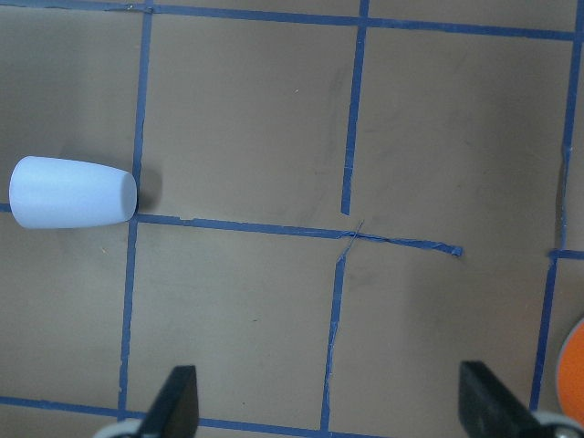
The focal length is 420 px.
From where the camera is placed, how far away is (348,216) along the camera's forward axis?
18.98 inches

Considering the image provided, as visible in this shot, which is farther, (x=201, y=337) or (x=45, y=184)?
(x=201, y=337)

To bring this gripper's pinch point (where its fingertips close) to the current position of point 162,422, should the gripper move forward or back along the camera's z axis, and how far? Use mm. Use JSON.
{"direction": "back", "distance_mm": 49}

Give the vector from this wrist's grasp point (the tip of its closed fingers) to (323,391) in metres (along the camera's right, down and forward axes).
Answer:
(0.023, 0.144, 0.337)

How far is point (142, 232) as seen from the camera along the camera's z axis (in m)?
0.49

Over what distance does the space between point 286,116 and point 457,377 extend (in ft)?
1.18

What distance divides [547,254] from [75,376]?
0.57m

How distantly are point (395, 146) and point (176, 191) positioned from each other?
254mm

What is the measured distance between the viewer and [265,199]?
485mm

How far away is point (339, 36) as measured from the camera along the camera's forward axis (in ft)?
1.54

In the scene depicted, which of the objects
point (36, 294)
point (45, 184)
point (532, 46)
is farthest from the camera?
point (36, 294)

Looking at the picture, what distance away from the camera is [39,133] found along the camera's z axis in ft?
1.62

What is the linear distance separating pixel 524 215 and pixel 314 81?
27.8 centimetres

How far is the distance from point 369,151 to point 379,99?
57mm

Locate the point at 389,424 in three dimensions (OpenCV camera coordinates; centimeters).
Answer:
(11.3, 24.0, 49.6)

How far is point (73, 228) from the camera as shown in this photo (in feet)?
1.64

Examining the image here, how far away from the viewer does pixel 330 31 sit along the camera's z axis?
46.9 centimetres

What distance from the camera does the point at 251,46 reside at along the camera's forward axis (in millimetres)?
474

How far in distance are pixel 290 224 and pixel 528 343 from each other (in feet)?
0.99

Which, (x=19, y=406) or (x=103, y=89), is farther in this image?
(x=19, y=406)

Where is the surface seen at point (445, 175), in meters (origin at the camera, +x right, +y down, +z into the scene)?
(0.171, -0.050, 0.474)

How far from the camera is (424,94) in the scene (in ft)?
1.54

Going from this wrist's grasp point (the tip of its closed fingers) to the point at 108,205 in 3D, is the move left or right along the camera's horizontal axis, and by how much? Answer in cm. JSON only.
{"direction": "left", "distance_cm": 20.3}

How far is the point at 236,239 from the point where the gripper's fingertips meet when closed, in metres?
0.34

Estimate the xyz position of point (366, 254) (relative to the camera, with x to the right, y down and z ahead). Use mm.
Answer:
(84, 38, 484)

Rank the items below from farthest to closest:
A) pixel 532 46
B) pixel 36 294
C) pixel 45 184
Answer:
pixel 36 294
pixel 532 46
pixel 45 184
